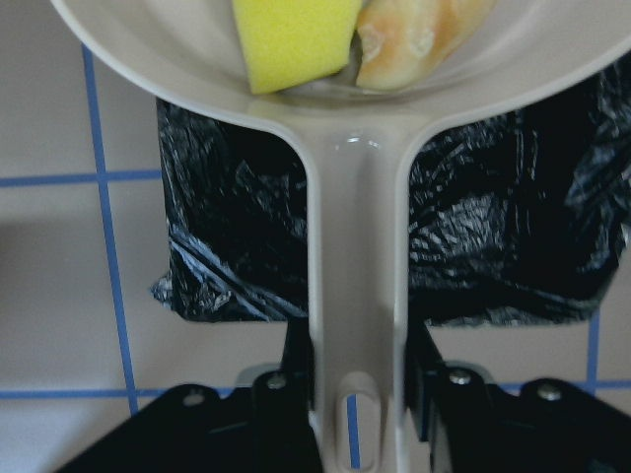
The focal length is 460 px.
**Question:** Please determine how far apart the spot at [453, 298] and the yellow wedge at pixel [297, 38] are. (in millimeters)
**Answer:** Approximately 233 millimeters

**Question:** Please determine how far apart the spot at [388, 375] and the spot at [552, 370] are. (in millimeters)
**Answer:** Approximately 395 millimeters

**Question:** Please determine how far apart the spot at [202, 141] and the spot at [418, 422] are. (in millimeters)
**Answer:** Approximately 256 millimeters

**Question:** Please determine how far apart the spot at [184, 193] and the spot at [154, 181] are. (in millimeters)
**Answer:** Approximately 145 millimeters

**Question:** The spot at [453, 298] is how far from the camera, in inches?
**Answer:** Approximately 13.5 inches

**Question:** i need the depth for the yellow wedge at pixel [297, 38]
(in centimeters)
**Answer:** Approximately 17.3 centimeters

